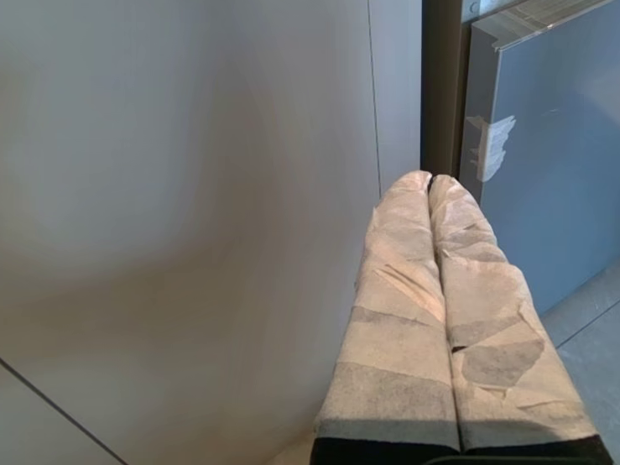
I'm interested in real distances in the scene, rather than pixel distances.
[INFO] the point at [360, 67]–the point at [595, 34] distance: 28.9 centimeters
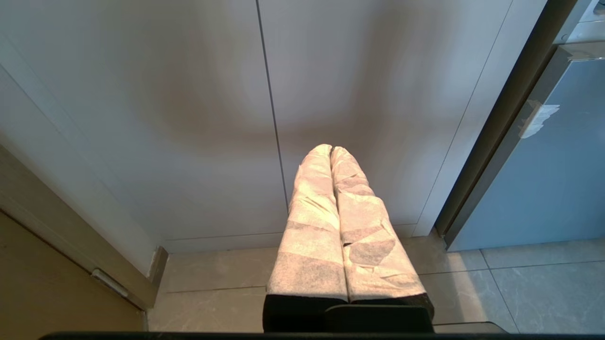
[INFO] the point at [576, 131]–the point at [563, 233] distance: 56.8 centimeters
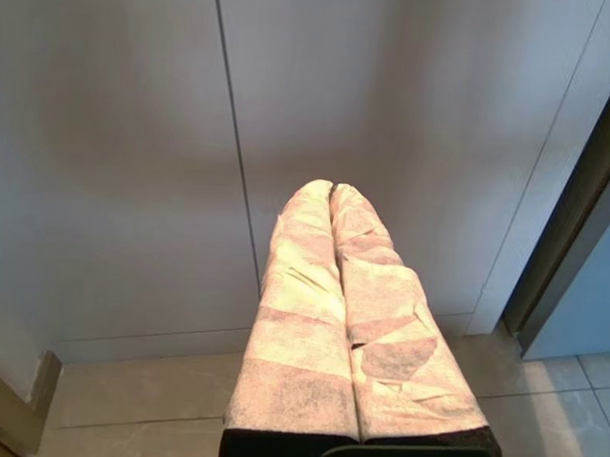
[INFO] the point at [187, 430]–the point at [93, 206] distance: 54.4 centimeters
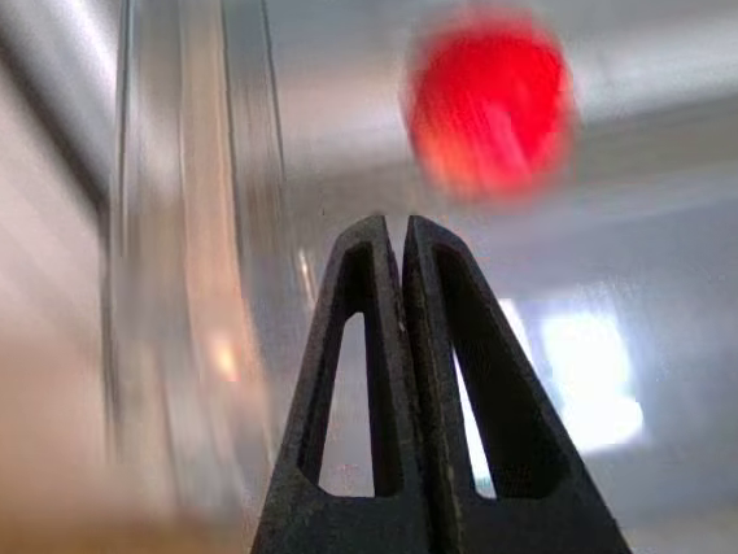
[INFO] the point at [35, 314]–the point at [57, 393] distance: 13.3 centimeters
